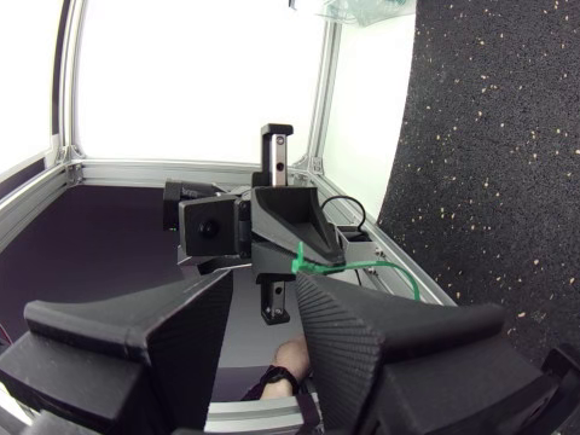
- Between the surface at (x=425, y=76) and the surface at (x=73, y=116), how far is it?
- approx 86.8 cm
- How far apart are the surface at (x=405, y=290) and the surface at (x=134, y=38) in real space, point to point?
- My estimate is 86.4 cm.
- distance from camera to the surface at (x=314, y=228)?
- I'd estimate 18.8 cm.
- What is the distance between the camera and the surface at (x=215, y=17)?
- It's 58.1 cm away.
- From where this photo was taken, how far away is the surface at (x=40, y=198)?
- 46.1 cm from the camera.
